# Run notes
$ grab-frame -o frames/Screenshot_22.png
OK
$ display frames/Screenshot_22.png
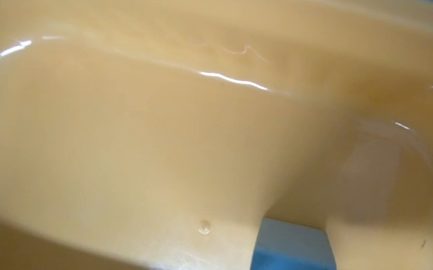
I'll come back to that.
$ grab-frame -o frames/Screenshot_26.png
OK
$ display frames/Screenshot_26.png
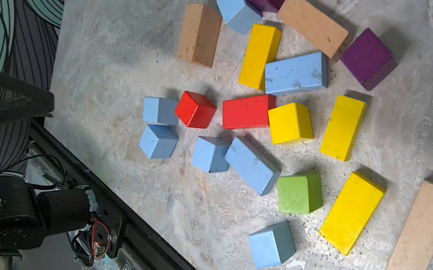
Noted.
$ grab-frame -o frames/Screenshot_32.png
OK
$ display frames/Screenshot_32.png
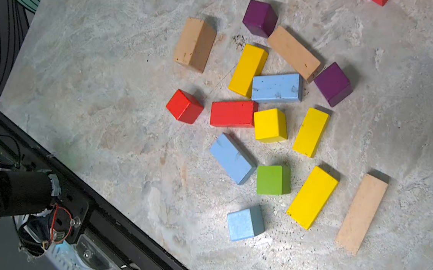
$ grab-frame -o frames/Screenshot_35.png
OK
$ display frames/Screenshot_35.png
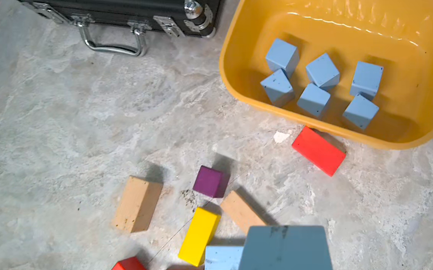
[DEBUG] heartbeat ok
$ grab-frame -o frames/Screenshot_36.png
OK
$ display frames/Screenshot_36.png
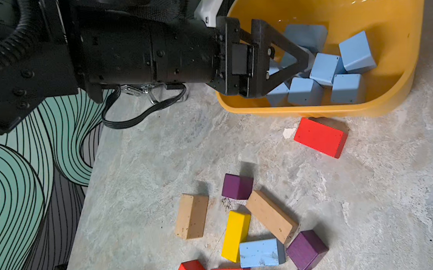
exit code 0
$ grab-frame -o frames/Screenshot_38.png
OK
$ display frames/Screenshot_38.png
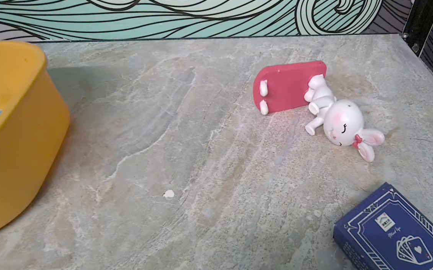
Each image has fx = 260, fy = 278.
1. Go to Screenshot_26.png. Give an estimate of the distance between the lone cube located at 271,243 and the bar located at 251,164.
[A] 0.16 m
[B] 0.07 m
B
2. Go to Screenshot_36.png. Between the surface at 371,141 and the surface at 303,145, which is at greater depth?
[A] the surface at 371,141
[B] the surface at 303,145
B
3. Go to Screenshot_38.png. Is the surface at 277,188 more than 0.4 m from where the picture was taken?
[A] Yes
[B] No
B
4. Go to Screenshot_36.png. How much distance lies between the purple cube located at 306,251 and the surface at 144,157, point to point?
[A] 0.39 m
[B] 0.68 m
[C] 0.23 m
A
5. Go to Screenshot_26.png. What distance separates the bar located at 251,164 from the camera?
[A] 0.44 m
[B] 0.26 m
B
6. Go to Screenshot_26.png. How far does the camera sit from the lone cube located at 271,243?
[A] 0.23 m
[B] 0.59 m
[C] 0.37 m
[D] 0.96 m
A
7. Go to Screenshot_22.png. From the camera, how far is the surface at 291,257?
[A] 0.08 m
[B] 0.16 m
A
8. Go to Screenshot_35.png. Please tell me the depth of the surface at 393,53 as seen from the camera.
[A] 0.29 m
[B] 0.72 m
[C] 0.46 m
A
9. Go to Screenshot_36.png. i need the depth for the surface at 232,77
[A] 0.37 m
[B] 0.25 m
B
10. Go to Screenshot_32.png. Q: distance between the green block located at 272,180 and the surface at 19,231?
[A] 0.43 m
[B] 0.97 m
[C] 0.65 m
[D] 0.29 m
A
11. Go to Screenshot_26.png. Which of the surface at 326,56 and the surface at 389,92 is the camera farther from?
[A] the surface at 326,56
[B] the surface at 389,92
A
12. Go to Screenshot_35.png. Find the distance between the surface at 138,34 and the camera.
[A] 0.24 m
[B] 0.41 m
B
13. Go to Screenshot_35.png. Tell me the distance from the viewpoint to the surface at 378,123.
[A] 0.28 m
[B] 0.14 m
A
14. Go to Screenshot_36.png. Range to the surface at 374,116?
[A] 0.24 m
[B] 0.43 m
A
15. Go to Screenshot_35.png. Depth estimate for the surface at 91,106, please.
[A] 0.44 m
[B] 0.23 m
A
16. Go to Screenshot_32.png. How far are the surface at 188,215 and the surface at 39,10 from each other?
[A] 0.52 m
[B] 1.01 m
A
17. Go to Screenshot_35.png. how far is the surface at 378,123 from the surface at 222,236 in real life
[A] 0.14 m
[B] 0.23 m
B
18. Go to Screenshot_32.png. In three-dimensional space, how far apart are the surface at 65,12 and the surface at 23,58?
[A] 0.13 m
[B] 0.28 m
A
